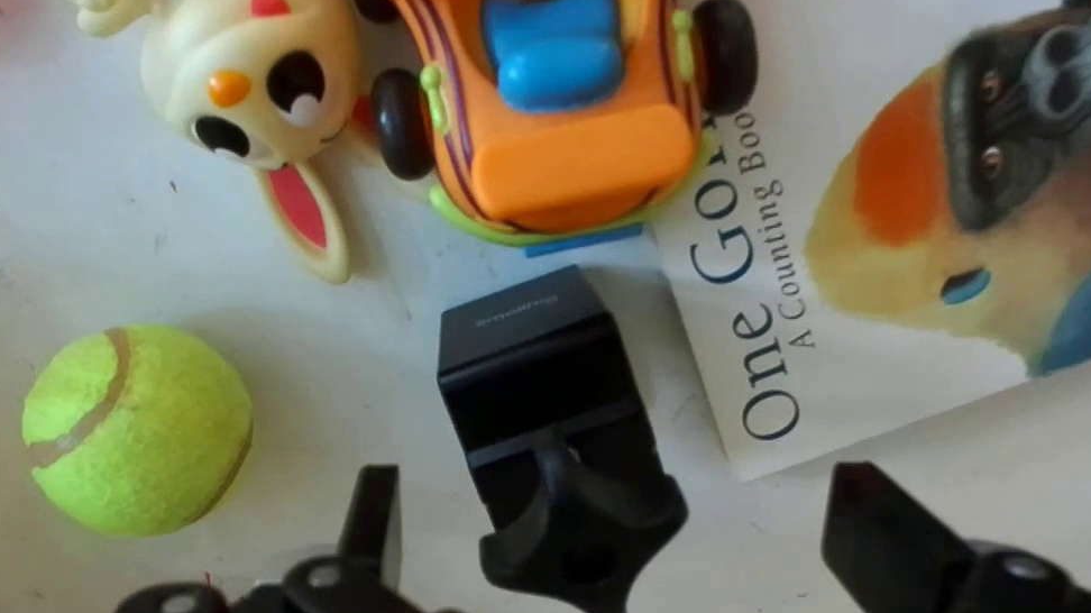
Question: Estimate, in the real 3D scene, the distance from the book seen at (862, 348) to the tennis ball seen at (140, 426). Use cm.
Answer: 21.3 cm.

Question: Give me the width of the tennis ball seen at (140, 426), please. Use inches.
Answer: 2.3 in.

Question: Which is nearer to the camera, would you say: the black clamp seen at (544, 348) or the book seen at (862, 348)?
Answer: The black clamp.

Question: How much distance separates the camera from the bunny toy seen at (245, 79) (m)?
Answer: 0.192 m.

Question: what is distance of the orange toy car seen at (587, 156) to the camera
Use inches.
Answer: 6.9 in.

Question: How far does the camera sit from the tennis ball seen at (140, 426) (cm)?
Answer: 21.4 cm.

